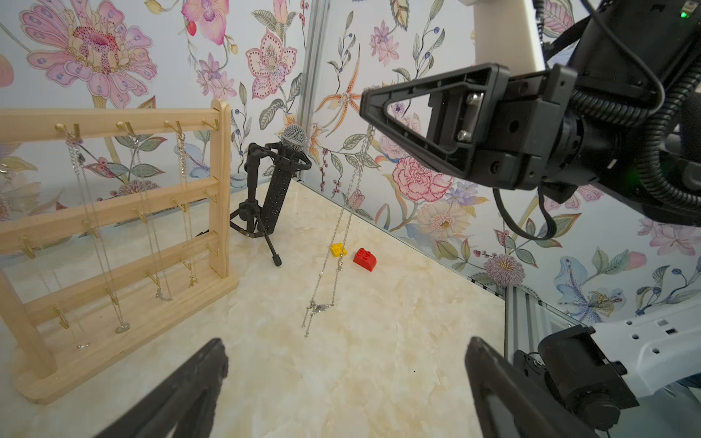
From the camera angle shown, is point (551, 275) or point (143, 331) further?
point (551, 275)

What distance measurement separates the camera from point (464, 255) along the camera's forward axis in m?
0.684

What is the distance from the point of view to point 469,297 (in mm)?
562

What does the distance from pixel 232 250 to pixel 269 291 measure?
0.125m

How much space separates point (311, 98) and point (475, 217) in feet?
1.923

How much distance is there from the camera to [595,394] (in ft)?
0.949

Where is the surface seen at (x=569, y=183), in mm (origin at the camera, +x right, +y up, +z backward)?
(168, 21, -186)

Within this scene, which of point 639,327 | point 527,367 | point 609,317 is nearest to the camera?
point 639,327

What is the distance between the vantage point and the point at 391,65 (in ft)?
2.094

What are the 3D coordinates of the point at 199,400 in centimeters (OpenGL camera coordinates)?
(-5.0, -5.9, -8.2)

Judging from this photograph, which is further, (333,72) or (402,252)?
(333,72)

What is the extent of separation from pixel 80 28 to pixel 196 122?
0.851ft

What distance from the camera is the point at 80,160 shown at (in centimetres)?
41.2

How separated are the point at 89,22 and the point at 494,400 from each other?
0.595 m

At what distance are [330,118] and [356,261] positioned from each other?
44.7 centimetres

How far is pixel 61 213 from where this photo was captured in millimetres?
236

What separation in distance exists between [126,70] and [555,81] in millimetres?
579

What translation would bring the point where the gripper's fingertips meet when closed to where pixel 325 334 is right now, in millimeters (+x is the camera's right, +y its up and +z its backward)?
(-36, -136, -309)

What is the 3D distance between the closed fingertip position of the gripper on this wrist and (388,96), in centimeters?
13.2

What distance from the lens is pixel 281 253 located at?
0.531m

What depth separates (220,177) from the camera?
0.339 m

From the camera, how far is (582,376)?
297 millimetres

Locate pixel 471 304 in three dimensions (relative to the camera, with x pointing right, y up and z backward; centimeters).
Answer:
(27.5, -18.9, -54.5)

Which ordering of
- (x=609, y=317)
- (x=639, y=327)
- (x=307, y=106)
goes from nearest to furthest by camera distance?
(x=639, y=327) < (x=609, y=317) < (x=307, y=106)

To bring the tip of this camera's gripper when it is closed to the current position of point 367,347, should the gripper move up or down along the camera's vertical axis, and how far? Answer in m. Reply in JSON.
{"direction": "down", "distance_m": 0.156}

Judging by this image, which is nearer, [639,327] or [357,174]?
[639,327]

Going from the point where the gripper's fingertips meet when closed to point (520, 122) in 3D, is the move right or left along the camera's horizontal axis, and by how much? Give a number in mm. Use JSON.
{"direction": "right", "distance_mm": 97}
